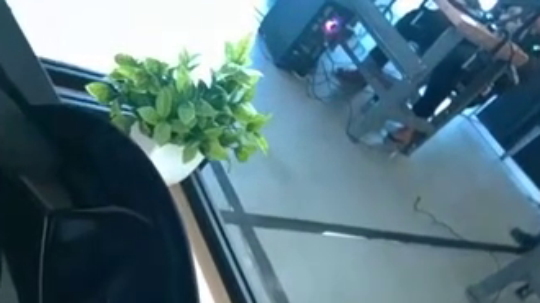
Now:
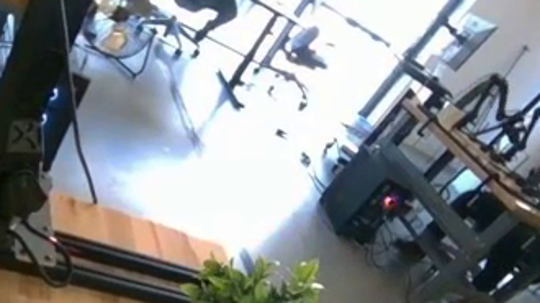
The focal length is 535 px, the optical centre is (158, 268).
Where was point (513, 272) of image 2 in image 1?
[450, 97]
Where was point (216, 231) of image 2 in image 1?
hidden
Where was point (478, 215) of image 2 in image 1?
[420, 37]
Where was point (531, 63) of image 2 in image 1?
out of view
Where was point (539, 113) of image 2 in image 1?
out of view
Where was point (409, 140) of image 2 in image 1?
out of view
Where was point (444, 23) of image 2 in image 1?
out of view
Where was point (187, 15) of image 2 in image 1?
out of view
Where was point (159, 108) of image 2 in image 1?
out of view
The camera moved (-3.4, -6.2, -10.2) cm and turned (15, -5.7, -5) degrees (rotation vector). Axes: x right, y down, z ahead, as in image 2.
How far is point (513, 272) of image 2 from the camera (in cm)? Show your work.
Match in image 1: (450, 97)
Lens distortion: small
Corrected for the turn = (450, 97) rotated by (-15, 5.7, 5) degrees = (517, 265)
Parallax in y = 265 − 272 = -7 px, too small to triangulate
Depth by eye ≈ 339.8 cm
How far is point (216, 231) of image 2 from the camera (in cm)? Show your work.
Match in image 1: hidden, so can't triangulate
Depth by eye ≈ 279.2 cm
